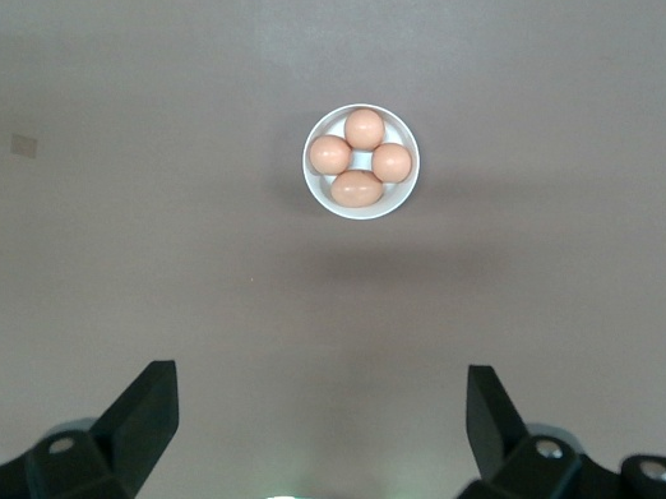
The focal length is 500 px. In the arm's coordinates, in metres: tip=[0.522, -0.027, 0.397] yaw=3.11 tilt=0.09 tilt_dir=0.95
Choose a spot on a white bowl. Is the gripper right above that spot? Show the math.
White bowl: at (332, 125)
Where the gripper would land: (361, 188)
Gap right in the image: about -0.031 m
Gap up in the image: about 0.064 m
Image right, in the arm's axes = (cos(yaw), sin(yaw)) = (cos(3.11), sin(3.11)) = (-1.000, 0.032)
Image up, in the arm's axes = (-sin(yaw), cos(yaw)) = (-0.032, -1.000)
Move = gap right * image right + gap up * image up = -0.031 * (-1.000, 0.032) + 0.064 * (-0.032, -1.000) = (0.029, -0.065) m
Target = tip + move = (0.522, -0.027) + (0.029, -0.065) = (0.551, -0.092) m
Length of the move = sqrt(0.029^2 + (-0.065)^2) = 0.071 m
Lined up (within 0.02 m)? 0.071 >= 0.02, so no
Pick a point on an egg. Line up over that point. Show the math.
Egg: at (354, 189)
Where the gripper would land: (361, 188)
Gap right in the image: about -0.008 m
Gap up in the image: about -0.001 m
Image right, in the arm's axes = (cos(yaw), sin(yaw)) = (cos(3.11), sin(3.11)) = (-1.000, 0.032)
Image up, in the arm's axes = (-sin(yaw), cos(yaw)) = (-0.032, -1.000)
Move = gap right * image right + gap up * image up = -0.008 * (-1.000, 0.032) + (-0.001) * (-0.032, -1.000) = (0.008, 0.001) m
Target = tip + move = (0.522, -0.027) + (0.008, 0.001) = (0.530, -0.026) m
Length of the move = sqrt(0.008^2 + 0.001^2) = 0.008 m
Lined up already (within 0.02 m)? 0.008 < 0.02, so yes
